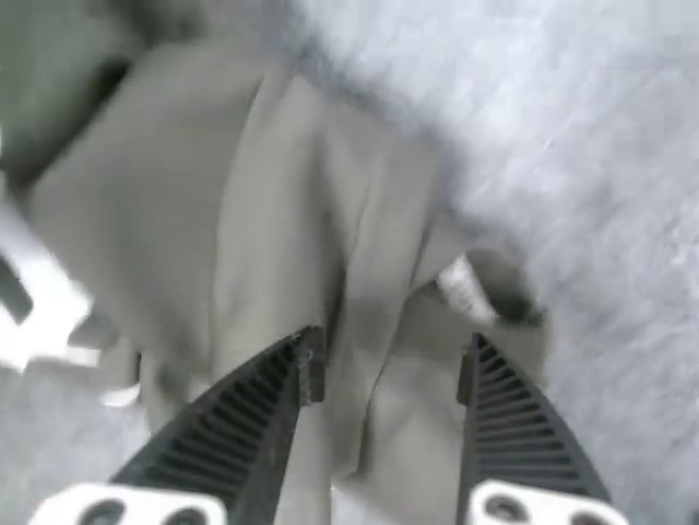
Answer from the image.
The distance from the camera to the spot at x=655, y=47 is 14.8 cm.
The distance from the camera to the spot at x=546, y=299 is 17.2 cm.
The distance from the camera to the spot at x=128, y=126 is 13.9 cm.
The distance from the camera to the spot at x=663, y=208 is 16.4 cm.
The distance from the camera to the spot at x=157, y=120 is 13.9 cm.
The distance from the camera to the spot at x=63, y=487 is 18.5 cm.
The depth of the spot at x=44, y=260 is 15.7 cm.
